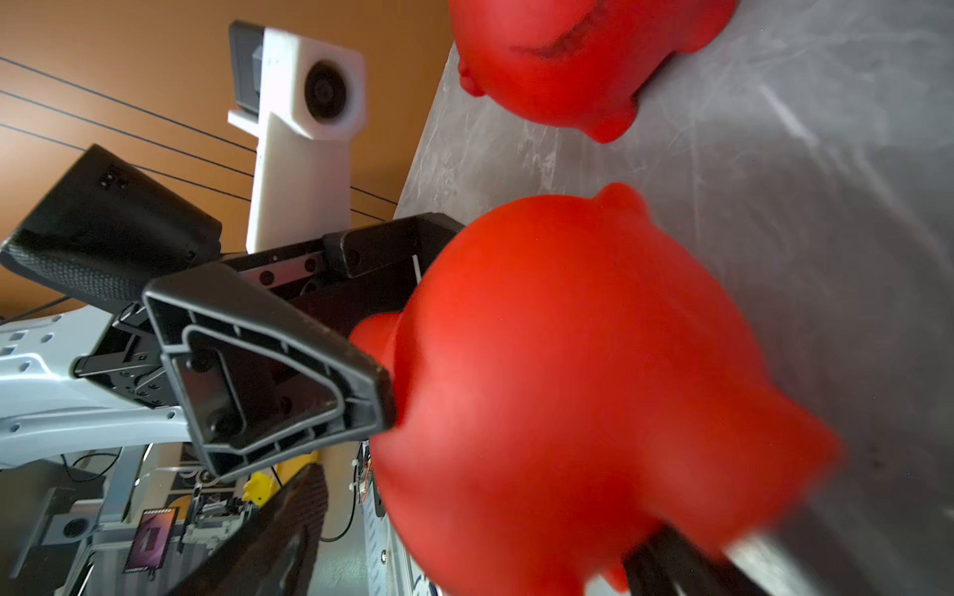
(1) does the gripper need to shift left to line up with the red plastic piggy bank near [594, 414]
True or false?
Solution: False
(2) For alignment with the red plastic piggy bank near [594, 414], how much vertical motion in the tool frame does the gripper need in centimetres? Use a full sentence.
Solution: In end-effector coordinates, the vertical delta from the gripper's pointing axis to the red plastic piggy bank near [594, 414] is 3.6 centimeters up.
